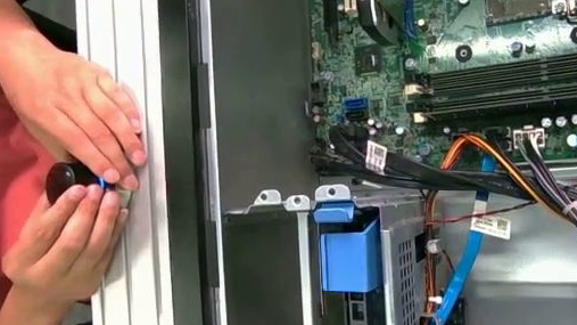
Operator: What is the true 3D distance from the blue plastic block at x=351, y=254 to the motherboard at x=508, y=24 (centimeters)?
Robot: Around 21 cm
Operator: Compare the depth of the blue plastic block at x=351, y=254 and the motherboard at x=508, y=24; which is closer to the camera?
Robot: The blue plastic block
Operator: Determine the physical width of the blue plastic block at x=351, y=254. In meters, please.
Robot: Around 0.03 m
